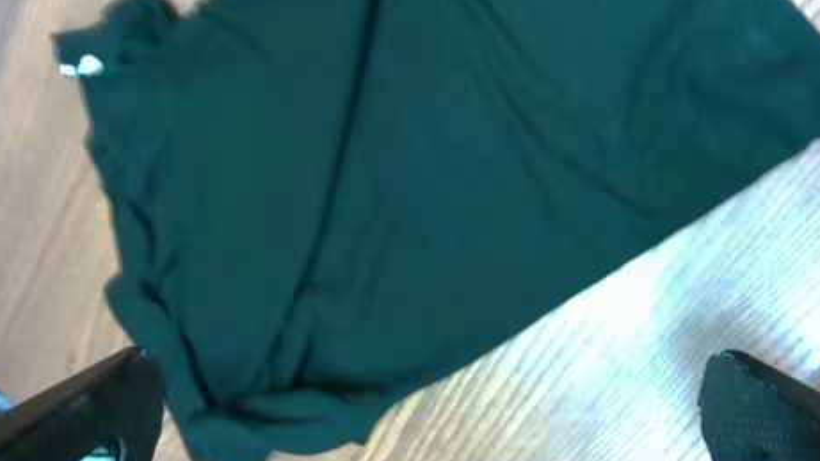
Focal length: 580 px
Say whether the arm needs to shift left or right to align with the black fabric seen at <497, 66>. right
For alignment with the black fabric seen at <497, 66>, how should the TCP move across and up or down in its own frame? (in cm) 4.4 right, 3.1 down
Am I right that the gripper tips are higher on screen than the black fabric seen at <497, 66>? no
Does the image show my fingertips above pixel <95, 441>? yes
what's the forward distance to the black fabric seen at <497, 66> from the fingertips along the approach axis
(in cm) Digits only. 32.4
